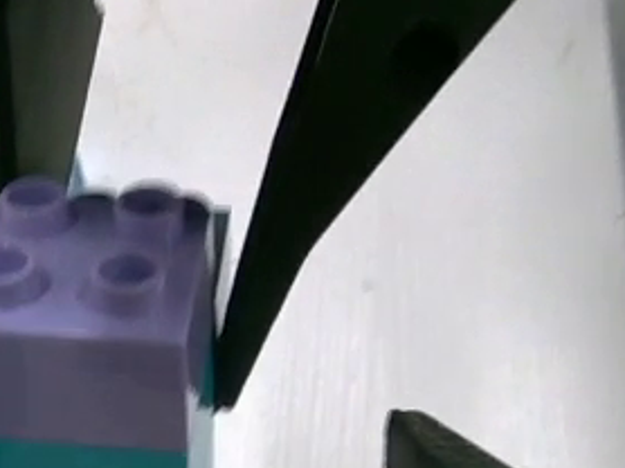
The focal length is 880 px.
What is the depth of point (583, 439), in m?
0.357
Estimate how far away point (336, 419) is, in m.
0.364
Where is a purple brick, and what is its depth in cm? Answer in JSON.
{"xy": [68, 331], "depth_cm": 10.4}
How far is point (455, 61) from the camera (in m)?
0.098
